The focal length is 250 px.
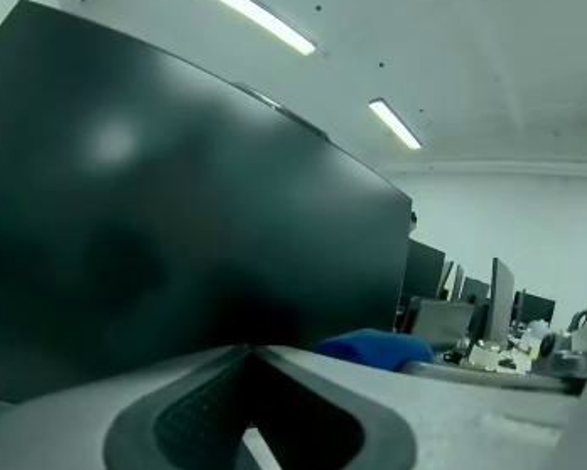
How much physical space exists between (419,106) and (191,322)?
4.023 m

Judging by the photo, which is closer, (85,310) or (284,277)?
(85,310)

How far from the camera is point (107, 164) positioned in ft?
0.473

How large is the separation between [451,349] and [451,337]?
118mm

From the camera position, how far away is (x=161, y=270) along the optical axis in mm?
174

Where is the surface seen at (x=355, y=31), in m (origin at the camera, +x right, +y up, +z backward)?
(0.748, 2.175, -2.295)

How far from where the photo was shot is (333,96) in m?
3.428

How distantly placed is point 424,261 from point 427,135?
3.516m

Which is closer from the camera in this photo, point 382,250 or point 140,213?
point 140,213

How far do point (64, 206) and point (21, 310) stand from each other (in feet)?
0.263

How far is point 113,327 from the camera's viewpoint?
152mm

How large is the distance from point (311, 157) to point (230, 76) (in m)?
3.487

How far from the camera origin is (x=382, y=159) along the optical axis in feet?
15.043

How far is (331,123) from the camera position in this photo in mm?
4090

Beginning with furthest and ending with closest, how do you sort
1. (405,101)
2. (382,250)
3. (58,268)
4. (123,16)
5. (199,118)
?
(405,101) → (123,16) → (382,250) → (199,118) → (58,268)

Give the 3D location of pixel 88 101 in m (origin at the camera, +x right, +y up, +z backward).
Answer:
(-0.143, 0.095, -0.131)

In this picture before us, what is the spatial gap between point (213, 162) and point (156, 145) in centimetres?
4.9

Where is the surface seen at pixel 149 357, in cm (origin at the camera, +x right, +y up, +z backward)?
(-10.9, -9.9, -16.9)

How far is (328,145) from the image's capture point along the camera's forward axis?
0.282 m

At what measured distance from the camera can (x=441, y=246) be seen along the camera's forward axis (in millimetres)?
3615

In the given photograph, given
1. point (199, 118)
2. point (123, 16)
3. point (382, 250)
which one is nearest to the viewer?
point (199, 118)

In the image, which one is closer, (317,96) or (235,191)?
(235,191)

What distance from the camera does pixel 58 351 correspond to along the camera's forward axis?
0.125 metres
